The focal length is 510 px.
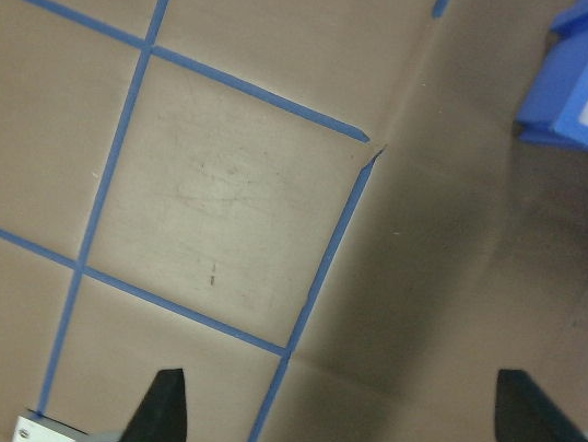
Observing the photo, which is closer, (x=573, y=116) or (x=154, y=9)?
(x=573, y=116)

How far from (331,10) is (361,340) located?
1.063ft

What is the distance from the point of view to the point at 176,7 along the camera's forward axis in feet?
1.577

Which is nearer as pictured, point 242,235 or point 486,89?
point 486,89

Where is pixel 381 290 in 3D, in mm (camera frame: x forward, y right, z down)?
(510, 88, 70)

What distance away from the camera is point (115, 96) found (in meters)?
0.504

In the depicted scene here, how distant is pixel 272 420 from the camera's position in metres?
0.551

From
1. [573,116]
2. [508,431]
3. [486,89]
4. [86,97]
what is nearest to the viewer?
[508,431]

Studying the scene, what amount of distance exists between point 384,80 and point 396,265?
0.586 ft

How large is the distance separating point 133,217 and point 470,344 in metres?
0.367

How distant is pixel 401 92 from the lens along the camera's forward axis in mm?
472

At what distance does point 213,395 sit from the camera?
1.816ft

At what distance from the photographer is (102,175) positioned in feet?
1.710

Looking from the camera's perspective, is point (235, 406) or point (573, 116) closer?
point (573, 116)

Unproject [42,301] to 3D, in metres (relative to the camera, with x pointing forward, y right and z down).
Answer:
(0.557, -0.278, 0.089)

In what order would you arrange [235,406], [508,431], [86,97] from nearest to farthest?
[508,431] < [86,97] < [235,406]

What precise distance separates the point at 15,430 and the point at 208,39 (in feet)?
1.630

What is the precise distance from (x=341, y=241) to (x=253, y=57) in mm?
198

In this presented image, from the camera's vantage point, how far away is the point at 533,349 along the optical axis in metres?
0.503

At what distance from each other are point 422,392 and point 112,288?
0.346 metres

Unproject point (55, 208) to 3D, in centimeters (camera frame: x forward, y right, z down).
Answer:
(53.4, -25.3, -1.3)

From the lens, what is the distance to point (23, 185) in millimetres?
534

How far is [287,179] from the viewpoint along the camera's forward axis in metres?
0.500
